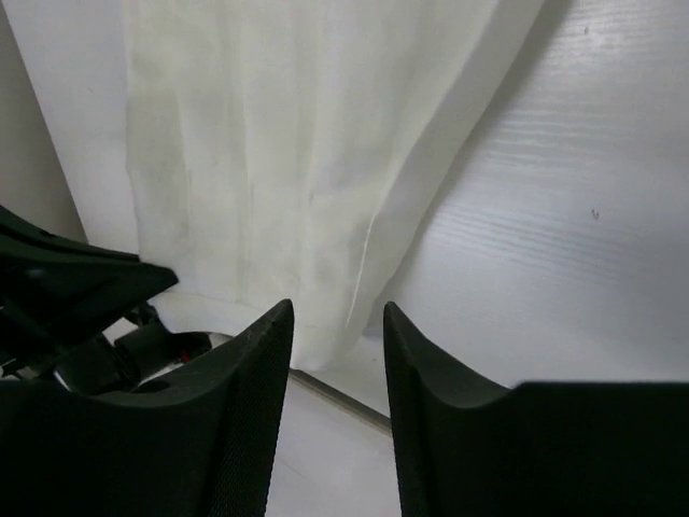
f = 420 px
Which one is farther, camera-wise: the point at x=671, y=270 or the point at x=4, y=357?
The point at x=4, y=357.

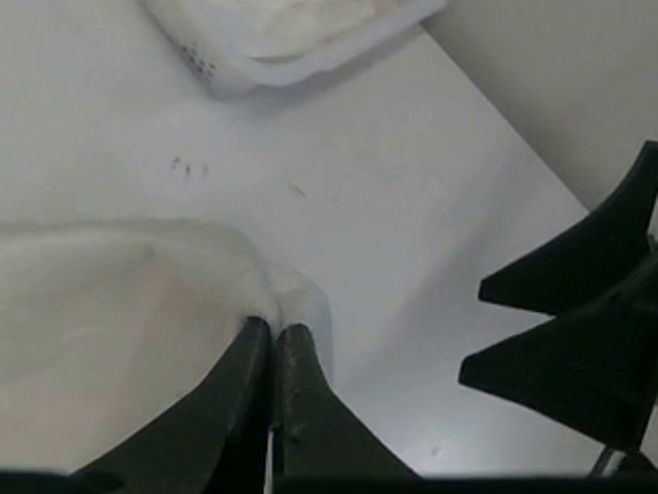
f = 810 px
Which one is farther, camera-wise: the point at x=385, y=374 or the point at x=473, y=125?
The point at x=473, y=125.

